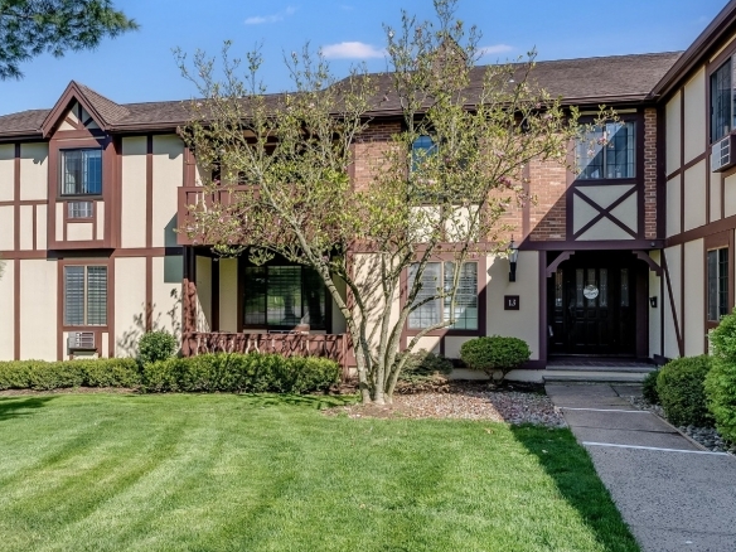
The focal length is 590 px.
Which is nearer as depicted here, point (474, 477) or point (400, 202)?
point (474, 477)

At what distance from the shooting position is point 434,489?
5094 millimetres

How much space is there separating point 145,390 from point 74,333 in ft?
9.32

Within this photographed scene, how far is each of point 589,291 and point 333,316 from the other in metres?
5.99

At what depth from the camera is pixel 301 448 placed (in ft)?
21.9

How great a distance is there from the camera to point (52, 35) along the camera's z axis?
5.66m

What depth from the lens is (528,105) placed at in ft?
32.9

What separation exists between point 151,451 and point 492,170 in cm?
591

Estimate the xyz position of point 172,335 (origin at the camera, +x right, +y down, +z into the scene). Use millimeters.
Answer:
(-4414, 1346, 13142)

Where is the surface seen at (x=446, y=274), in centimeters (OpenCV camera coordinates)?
(165, -4, 1246)

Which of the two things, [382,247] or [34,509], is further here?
[382,247]

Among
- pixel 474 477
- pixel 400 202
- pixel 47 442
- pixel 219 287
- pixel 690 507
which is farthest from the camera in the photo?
pixel 219 287

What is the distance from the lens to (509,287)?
1220cm

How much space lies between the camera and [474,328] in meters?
12.3

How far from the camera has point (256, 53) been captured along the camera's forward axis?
9.43 m

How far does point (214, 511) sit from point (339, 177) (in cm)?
509

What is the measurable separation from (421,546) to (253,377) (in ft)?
26.6

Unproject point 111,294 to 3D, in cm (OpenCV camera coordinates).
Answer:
(-593, 42, 1346)

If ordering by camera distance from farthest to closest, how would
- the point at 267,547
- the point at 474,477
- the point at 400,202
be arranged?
the point at 400,202 > the point at 474,477 > the point at 267,547

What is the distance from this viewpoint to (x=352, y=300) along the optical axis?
40.3 feet

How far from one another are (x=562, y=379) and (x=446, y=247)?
3.43 meters

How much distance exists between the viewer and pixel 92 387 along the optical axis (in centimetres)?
1268

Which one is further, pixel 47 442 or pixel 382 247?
pixel 382 247
